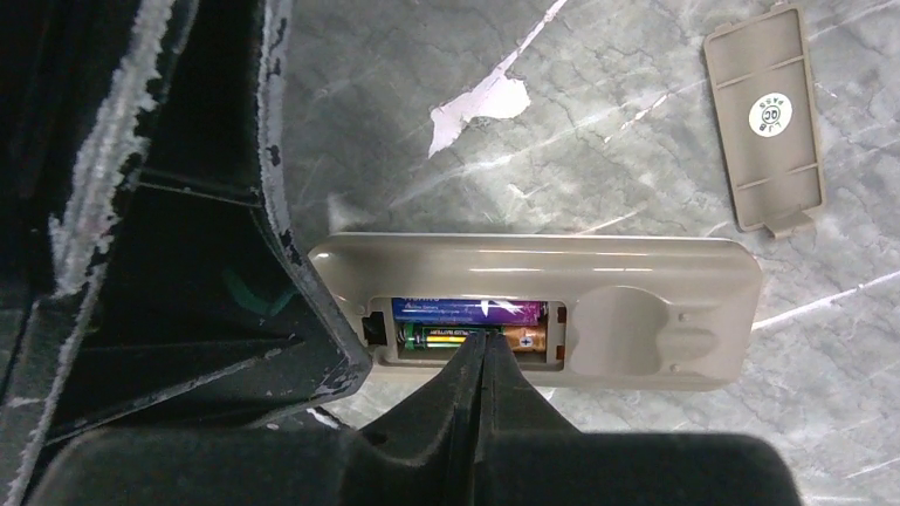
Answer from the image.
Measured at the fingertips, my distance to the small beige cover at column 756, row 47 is 10.7 cm.
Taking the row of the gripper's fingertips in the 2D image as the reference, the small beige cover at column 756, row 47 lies above it.
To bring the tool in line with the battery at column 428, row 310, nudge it left.
